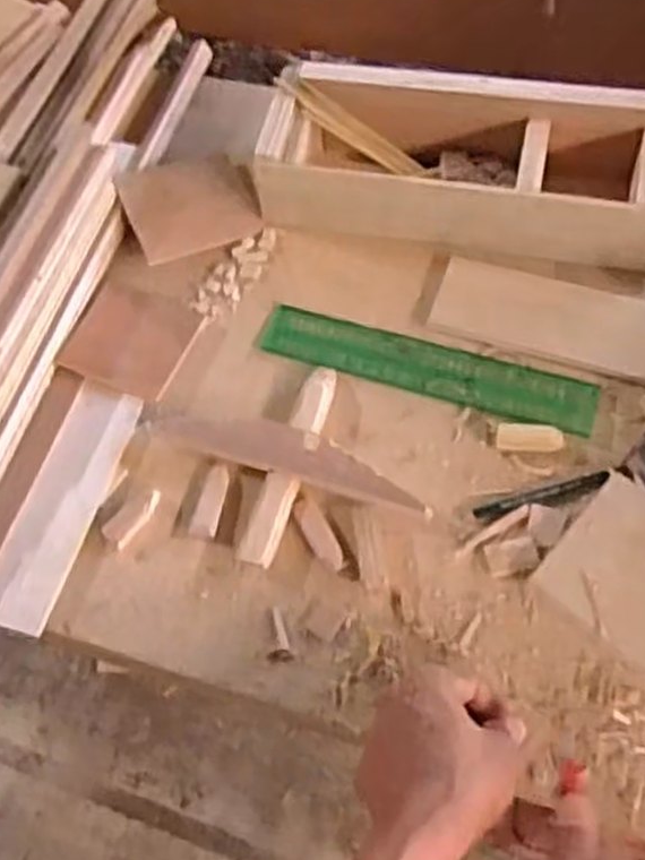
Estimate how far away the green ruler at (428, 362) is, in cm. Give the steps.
Opposite edges: (262, 328), (596, 413)
True size ≈ 25.8 cm
Size in the image = √((596 - 262)² + (413 - 328)²) = 345 px
Focal length ≈ 910 px
Depth = focal length · true size / size in the image = 910 · 25.8 / 345 = 68.1 cm
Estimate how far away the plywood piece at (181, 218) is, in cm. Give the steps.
Opposite edges: (127, 224), (254, 188)
True size ≈ 11.0 cm
Size in the image = √((254 - 127)² + (224 - 188)²) = 132 px
Depth = focal length · true size / size in the image = 910 · 11.0 / 132 = 75.8 cm
